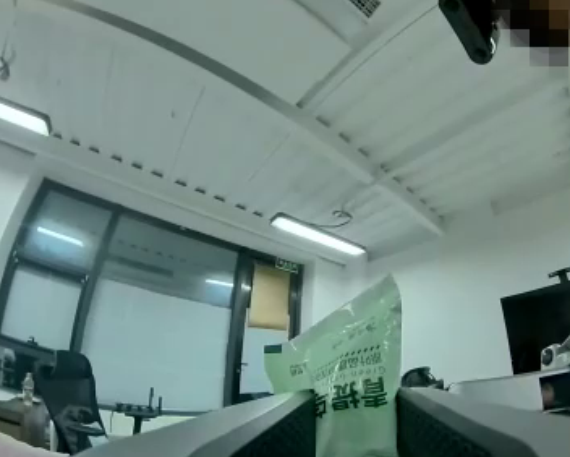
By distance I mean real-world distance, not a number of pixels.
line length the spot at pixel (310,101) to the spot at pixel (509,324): 9.1 feet.
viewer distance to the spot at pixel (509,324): 5.3 feet.
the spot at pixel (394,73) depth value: 4.9 feet.
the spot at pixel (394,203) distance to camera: 8.2 feet.
